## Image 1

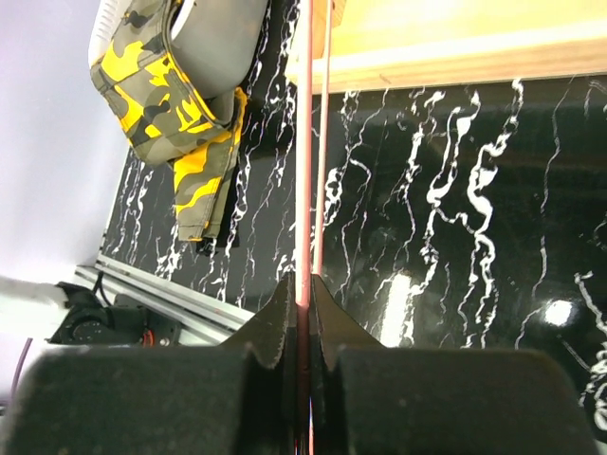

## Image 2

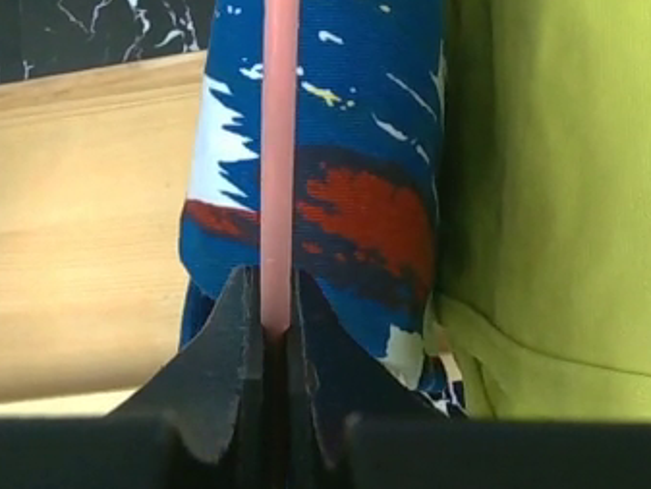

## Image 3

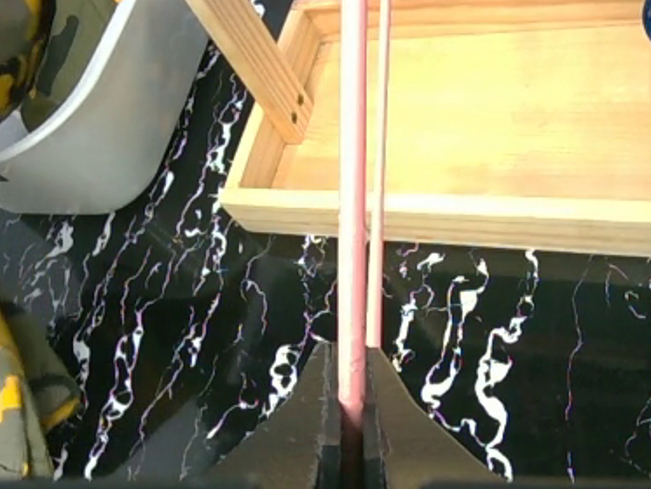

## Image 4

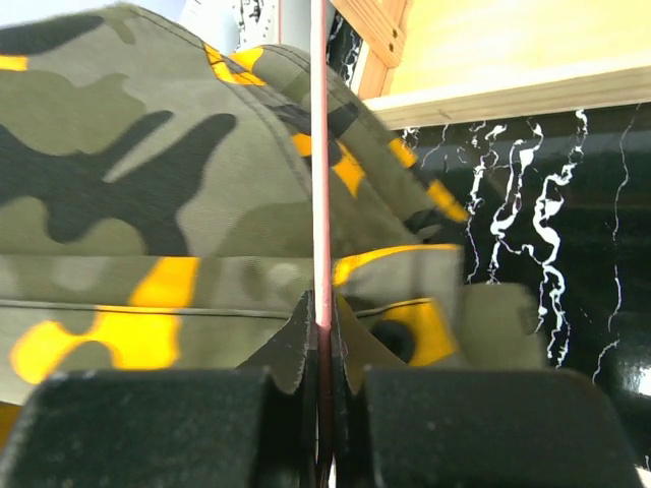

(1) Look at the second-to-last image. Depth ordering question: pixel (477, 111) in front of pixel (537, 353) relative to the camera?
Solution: no
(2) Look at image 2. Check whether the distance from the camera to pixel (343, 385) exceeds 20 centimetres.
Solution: no
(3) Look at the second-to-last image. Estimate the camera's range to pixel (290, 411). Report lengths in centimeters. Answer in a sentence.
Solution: Along the camera's viewing axis, pixel (290, 411) is 10.4 centimetres out.
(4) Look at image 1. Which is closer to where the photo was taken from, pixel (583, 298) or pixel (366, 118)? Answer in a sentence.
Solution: Looking at pixel (583, 298) and pixel (366, 118), the camera sits closer to pixel (583, 298).
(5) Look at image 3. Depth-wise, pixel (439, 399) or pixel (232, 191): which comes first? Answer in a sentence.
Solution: Comparing pixel (439, 399) and pixel (232, 191), the smaller distance from the camera belongs to pixel (439, 399).
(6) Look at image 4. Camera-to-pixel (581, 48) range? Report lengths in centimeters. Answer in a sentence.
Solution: Pixel (581, 48) is at a depth of 38.9 centimetres.
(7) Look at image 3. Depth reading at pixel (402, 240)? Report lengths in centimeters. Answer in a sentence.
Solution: The distance from the camera to pixel (402, 240) is 57.1 centimetres.
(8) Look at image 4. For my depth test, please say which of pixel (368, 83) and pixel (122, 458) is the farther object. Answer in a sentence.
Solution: Of pixel (368, 83) and pixel (122, 458), the camera is farther from pixel (368, 83).
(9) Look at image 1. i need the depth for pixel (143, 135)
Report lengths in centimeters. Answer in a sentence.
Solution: The camera is separated from pixel (143, 135) by 60.0 centimetres.
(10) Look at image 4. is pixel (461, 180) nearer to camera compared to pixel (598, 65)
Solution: no
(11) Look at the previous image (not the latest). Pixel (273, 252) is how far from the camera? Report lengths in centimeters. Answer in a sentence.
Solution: Along the camera's viewing axis, pixel (273, 252) is 62.1 centimetres out.
